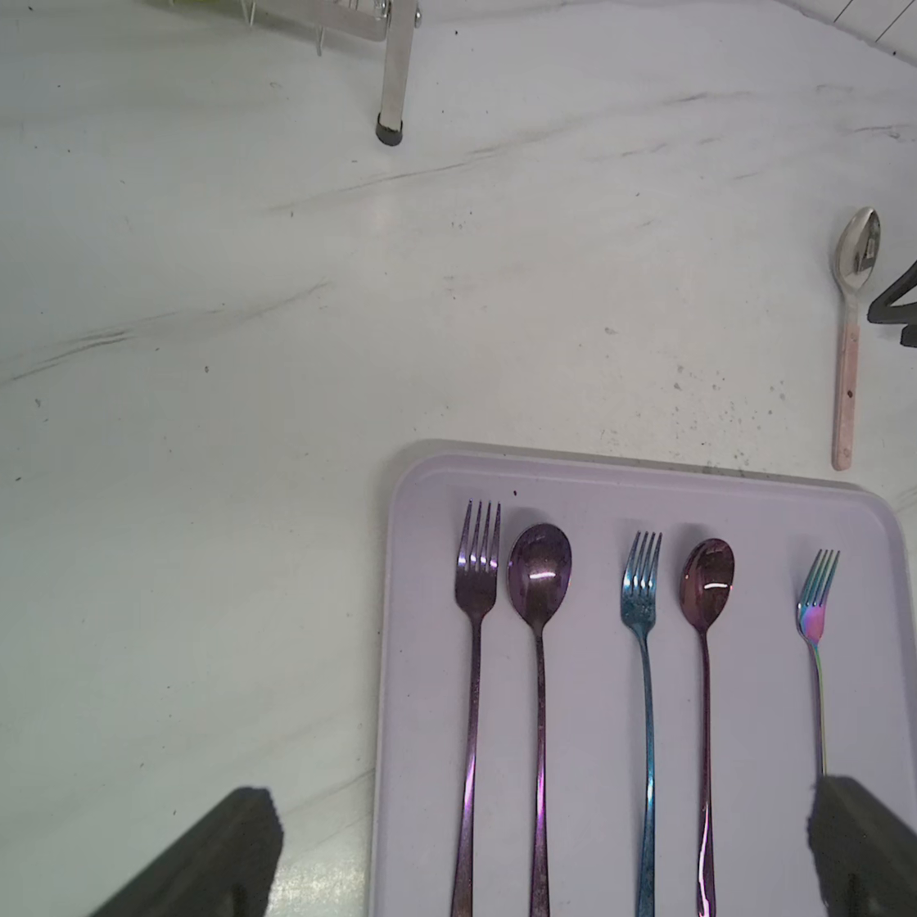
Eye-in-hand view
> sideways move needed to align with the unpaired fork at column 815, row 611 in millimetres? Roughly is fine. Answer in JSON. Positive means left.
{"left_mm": -215}
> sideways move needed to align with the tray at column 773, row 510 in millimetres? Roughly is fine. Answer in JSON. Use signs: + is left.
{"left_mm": -190}
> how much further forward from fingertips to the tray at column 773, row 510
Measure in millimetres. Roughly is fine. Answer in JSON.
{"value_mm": 285}
